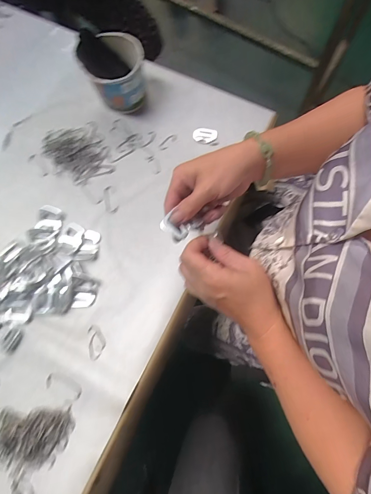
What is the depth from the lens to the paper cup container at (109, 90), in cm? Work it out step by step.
Edges: (119, 32), (119, 112)
Actual span parallel to the image plane: about 13.0 cm
Span in pixels = 112 - 32 = 80 px
Focal length: about 290 px
Depth = focal length * actual span / span in pixels = 290 * 13.0 / 80 = 47.1 cm
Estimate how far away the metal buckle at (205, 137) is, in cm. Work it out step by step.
Edges: (192, 134), (217, 137)
Actual span parallel to the image plane: about 4.2 cm
Span in pixels = sqrt((217 - 192)^2 + (137 - 134)^2) = 25 px
Depth = focal length * actual span / span in pixels = 290 * 4.2 / 25 = 48.7 cm
